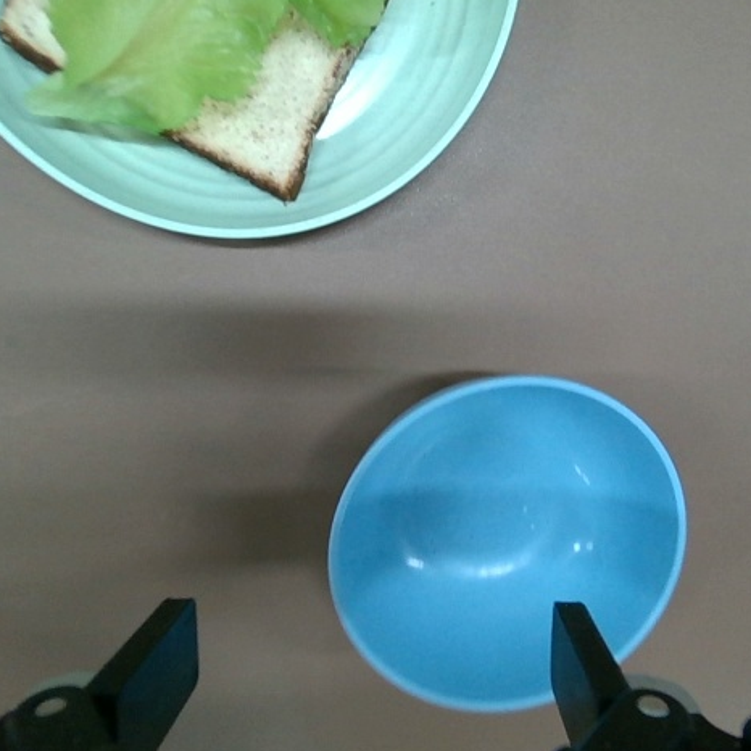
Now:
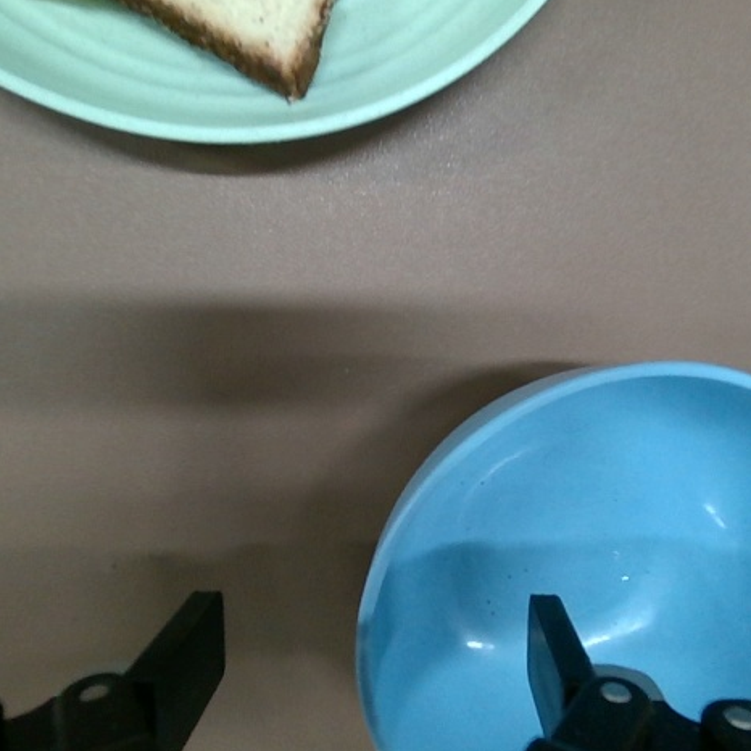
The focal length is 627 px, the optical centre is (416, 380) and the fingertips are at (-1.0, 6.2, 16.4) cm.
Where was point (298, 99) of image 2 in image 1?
[291, 201]
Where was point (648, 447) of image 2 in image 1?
[534, 430]
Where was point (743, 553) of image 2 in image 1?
[600, 498]
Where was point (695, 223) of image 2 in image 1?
[570, 272]
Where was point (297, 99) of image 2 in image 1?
[290, 201]
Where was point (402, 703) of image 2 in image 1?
[361, 603]
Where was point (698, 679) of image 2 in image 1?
[574, 580]
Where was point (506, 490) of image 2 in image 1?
[439, 457]
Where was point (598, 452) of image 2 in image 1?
[501, 432]
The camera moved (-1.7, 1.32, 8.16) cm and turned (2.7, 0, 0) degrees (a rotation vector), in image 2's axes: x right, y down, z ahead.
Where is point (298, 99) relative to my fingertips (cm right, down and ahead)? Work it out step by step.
Same point in image 1: (291, 201)
Lens distortion: small
With the camera's turn undone = (291, 201) rotated by (-2.7, 0, 0) degrees = (293, 233)
Disparity in y = 233 − 99 = 134 px
Pixels from centre = 233 − 380 = -147 px
Depth = (focal length × move down − pixels from centre × move ahead) / disparity = (627 × 1.32 − (-147) × 8.16) / 134 = (827.64 − (-1199.52)) / 134 = 2027.16 / 134 = 15.1 cm
Right of the camera = (x − centre x) × depth / focal length = (298 − 416) × 15.1 / 627 = -2.8 cm
Down from the camera = (y − centre y) × depth / focal length = (99 − 380) × 15.1 / 627 = -6.8 cm
Offset = (right, down, depth) − fingertips = (-2.8, -6.8, 15.1) − (-1.0, 6.2, 16.4) = (-1.8, -13.0, -1.3) cm
Between the fingers? no
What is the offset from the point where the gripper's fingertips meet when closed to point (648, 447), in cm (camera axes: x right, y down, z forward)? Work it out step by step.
Same point in image 1: (534, 430)
Lens distortion: small
With the camera's turn undone = (534, 430) rotated by (-2.7, 0, 0) degrees = (535, 460)
Disparity in x = 535 − 648 = -113 px
Pixels from centre = 535 − 416 = 119 px
Depth = (focal length × move right − pixels from centre × move ahead) / disparity = (627 × (-1.7) − 119 × 8.16) / (-113) = (-1065.9 − 971.04) / (-113) = -2036.94 / (-113) = 18.0 cm
Right of the camera = (x − centre x) × depth / focal length = (648 − 416) × 18.0 / 627 = 6.7 cm
Down from the camera = (y − centre y) × depth / focal length = (447 − 380) × 18.0 / 627 = 1.9 cm
Offset = (right, down, depth) − fingertips = (6.7, 1.9, 18.0) − (-1.0, 6.2, 16.4) = (7.7, -4.3, 1.6) cm
Between the fingers? no
